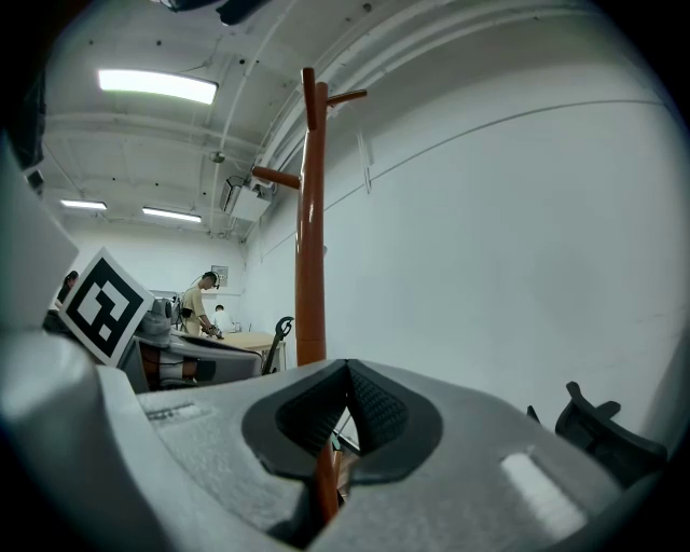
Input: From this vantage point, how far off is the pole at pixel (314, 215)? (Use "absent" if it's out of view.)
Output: I'd say 7.0 inches.
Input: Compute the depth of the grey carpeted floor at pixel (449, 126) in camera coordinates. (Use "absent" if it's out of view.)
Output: absent
